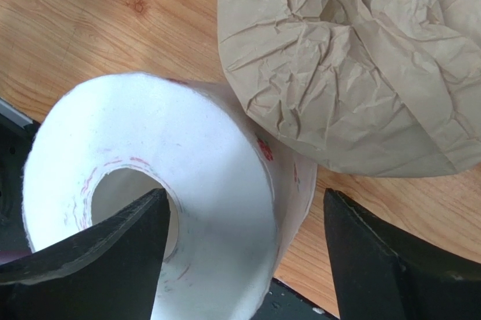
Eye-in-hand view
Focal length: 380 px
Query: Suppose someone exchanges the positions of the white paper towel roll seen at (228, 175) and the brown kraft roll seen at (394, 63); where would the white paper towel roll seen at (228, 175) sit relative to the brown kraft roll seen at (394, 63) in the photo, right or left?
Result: Right.
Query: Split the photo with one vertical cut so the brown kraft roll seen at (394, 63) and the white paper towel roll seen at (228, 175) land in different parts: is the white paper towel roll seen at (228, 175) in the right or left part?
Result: Left.
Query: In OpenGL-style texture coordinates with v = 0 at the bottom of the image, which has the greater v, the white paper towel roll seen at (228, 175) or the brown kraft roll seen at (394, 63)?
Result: The brown kraft roll.
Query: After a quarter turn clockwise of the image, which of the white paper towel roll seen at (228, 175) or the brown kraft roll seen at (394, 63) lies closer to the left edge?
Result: The white paper towel roll.
